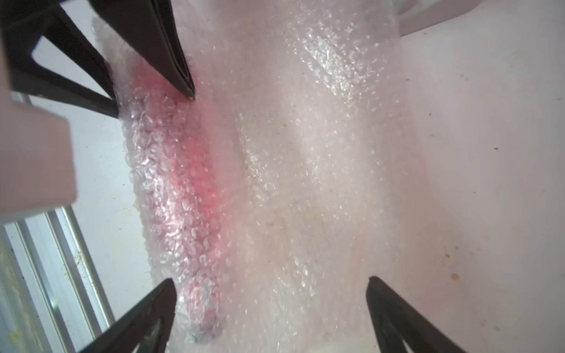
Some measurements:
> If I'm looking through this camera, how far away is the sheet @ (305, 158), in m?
about 0.196 m
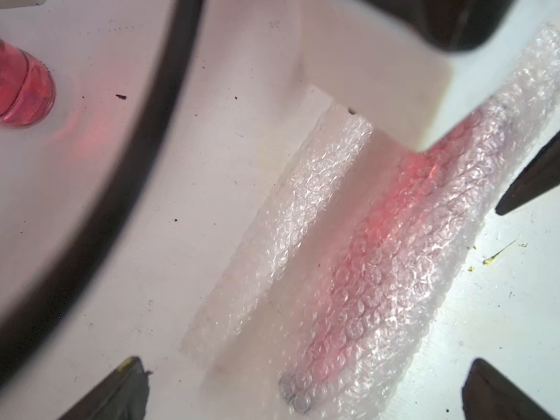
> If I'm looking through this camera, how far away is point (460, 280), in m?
about 0.231 m
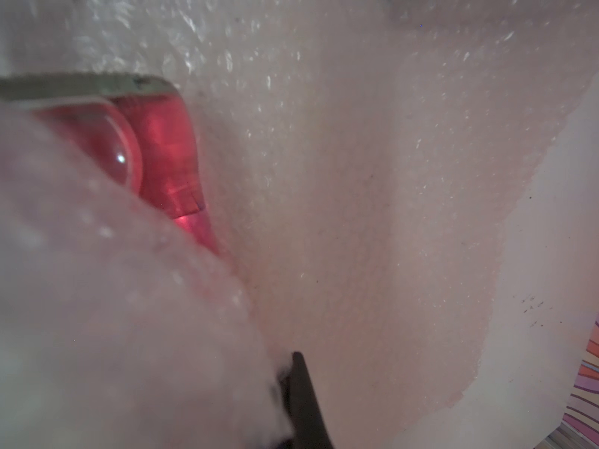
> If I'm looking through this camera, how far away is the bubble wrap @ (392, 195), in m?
about 0.157 m
